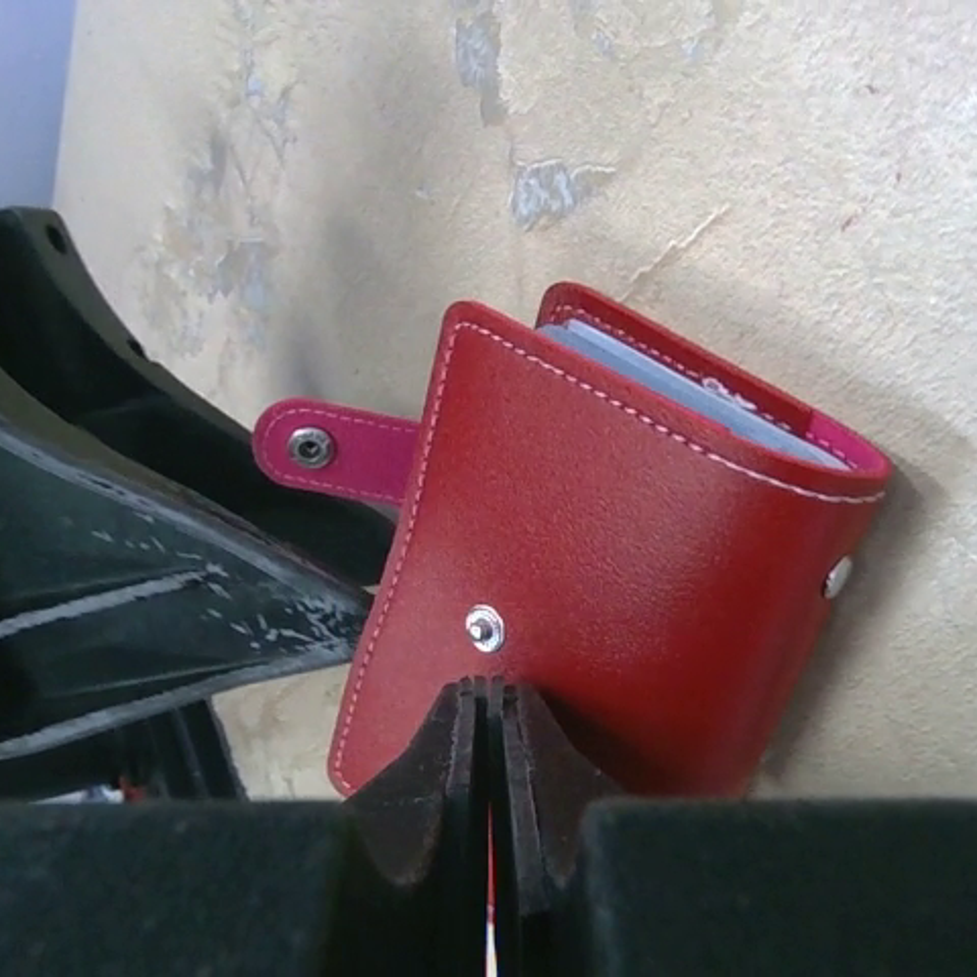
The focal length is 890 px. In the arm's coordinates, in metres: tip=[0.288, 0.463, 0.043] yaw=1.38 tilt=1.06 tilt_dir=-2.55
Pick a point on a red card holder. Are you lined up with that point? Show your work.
Red card holder: pixel (617, 564)
Spot straight below the gripper: (508, 653)
Gap right in the image ≈ 0.022 m
Gap up in the image ≈ 0.018 m
Image right, in the arm's axes = (cos(yaw), sin(yaw)) = (cos(1.38), sin(1.38)) = (0.190, 0.982)
Image up, in the arm's axes = (-sin(yaw), cos(yaw)) = (-0.982, 0.190)
Move = gap right × image right + gap up × image up = 0.022 × (0.190, 0.982) + 0.018 × (-0.982, 0.190) = (-0.013, 0.025) m
Goal = tip + move = (0.288, 0.463) + (-0.013, 0.025) = (0.275, 0.488) m
Distance to move = √((-0.013)² + 0.025²) = 0.028 m
Lined up (within 0.02 m)? 0.028 ≥ 0.02, so no
